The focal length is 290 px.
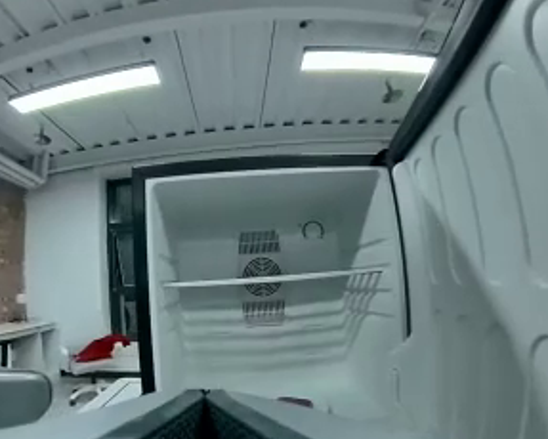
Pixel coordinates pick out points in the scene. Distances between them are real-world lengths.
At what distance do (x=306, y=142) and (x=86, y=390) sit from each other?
3834 millimetres

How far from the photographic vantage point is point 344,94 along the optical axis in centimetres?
316.3

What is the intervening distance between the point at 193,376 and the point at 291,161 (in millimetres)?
462

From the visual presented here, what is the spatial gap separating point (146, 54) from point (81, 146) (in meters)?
1.867

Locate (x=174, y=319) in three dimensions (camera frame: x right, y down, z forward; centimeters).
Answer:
(-17.4, 17.9, 47.3)

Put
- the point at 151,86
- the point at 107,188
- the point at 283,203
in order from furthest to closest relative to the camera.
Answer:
the point at 107,188
the point at 151,86
the point at 283,203

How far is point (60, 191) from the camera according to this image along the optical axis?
319.5 cm

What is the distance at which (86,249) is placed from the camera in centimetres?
311.3

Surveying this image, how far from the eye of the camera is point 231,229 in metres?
0.615

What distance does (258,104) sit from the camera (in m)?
3.147

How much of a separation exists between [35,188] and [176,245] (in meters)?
3.993

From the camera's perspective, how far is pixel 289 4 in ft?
5.706

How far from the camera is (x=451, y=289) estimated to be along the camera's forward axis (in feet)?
0.963

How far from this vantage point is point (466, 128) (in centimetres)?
24.0

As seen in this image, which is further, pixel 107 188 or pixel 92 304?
pixel 107 188

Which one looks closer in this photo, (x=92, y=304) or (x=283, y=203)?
(x=283, y=203)

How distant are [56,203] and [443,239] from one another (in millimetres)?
4167

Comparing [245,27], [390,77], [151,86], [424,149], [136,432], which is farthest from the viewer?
[390,77]

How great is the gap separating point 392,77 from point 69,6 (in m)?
2.862

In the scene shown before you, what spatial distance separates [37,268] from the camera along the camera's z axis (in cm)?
291.5

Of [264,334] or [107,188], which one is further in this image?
[107,188]

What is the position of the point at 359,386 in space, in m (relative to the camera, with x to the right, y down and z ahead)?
(0.183, 0.324, 0.526)

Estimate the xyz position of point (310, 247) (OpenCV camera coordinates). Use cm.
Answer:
(8.0, 5.9, 63.8)
